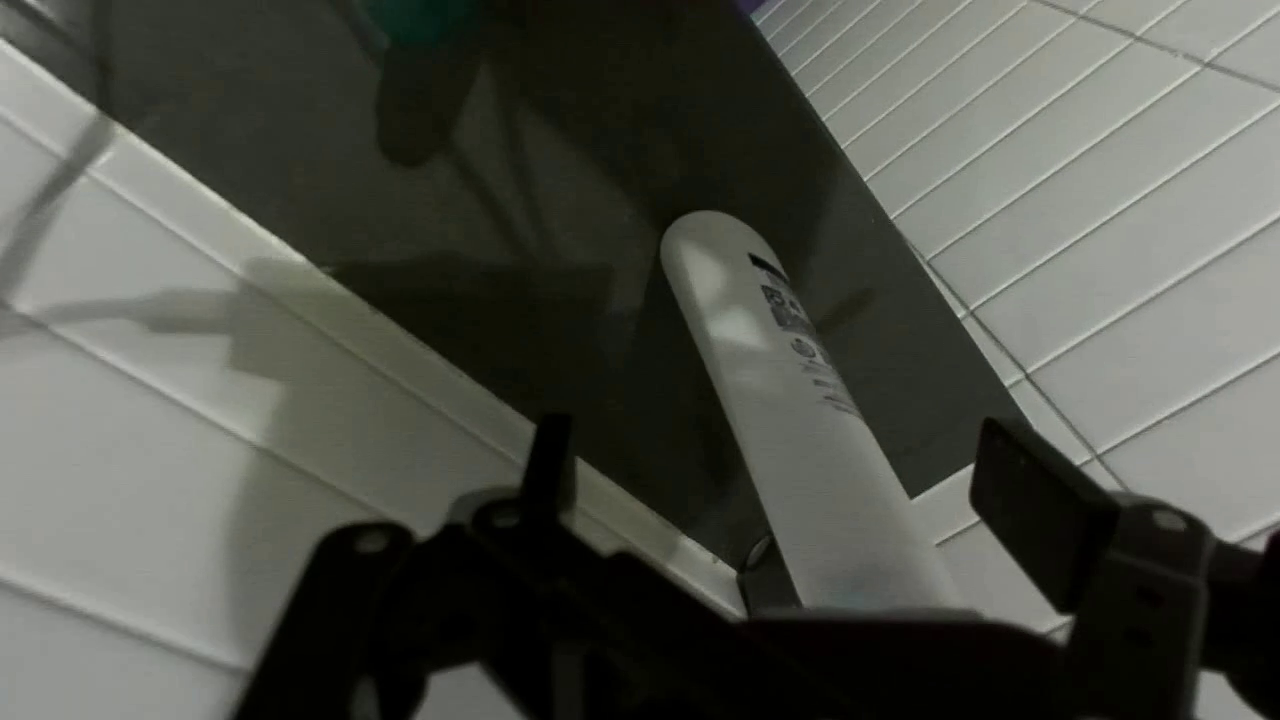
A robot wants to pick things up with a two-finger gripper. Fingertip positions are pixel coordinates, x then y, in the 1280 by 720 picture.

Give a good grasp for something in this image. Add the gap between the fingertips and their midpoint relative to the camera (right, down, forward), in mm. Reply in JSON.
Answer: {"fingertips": [[727, 545], [977, 491]], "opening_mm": 75, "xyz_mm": [62, 46, 214]}

